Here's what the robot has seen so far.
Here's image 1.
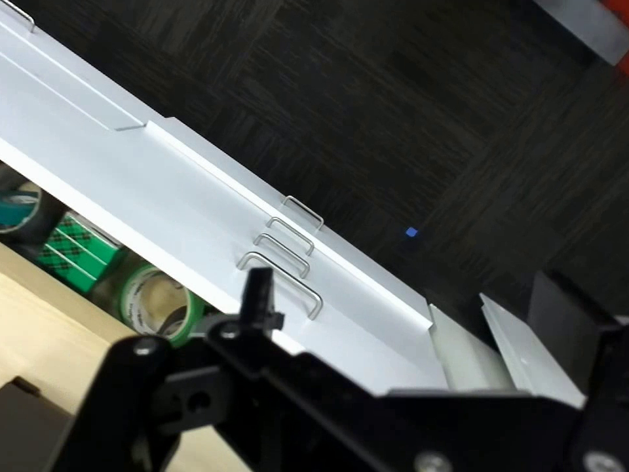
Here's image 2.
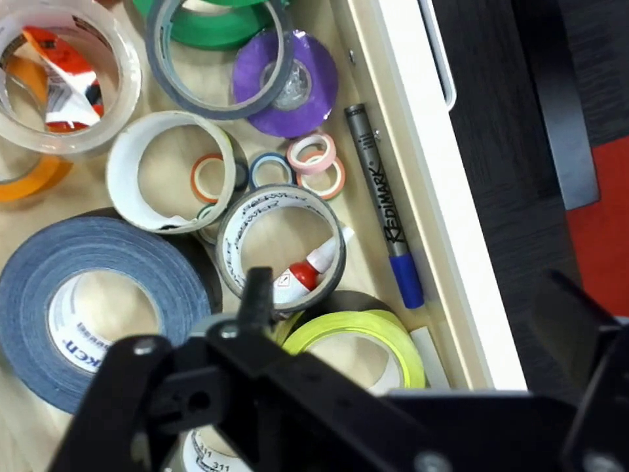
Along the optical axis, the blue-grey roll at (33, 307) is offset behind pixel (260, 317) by 20.0 cm.
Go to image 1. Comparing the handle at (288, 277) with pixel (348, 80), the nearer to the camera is the handle at (288, 277).
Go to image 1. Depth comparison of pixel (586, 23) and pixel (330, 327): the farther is pixel (586, 23).
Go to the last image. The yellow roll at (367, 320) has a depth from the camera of 33.5 cm.
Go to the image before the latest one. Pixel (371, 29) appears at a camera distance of 115.8 cm.
